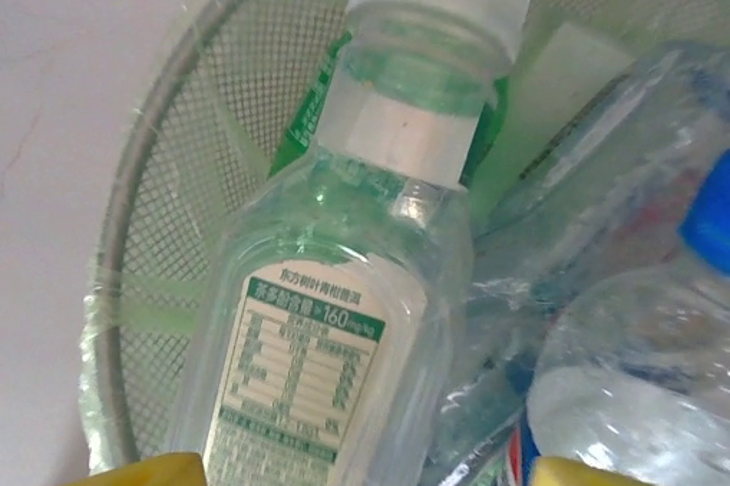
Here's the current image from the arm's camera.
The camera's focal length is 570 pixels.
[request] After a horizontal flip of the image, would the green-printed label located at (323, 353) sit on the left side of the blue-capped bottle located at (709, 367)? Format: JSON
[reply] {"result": "no"}
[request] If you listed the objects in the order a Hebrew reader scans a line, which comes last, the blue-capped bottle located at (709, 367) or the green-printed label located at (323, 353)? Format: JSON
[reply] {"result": "the green-printed label"}
